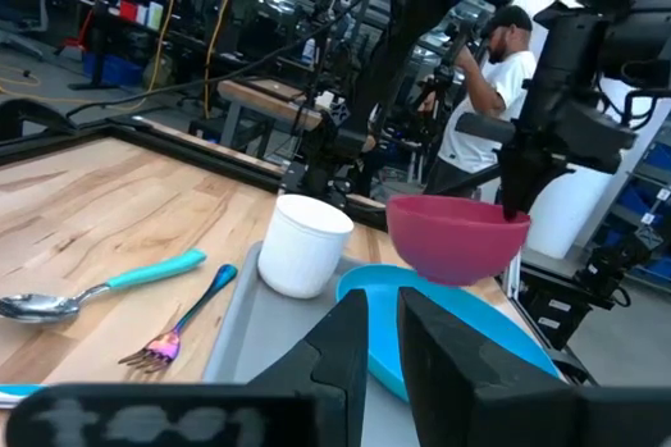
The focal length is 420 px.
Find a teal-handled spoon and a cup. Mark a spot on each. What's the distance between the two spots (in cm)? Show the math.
Teal-handled spoon: at (31, 308), depth ≈ 28.6 cm
Cup: at (310, 226), depth ≈ 41.4 cm
Difference in the image plane ≈ 19.2 cm
Depth difference = 41.4 - 28.6 = 12.8 cm
Straight-line distance = √(difference in the image plane² + depth difference²) = √(19.2² + 12.8²) = 23.1 cm
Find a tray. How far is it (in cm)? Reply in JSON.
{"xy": [270, 319], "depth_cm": 40.3}
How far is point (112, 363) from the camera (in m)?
0.29
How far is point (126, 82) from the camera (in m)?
3.87
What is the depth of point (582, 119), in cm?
38.5
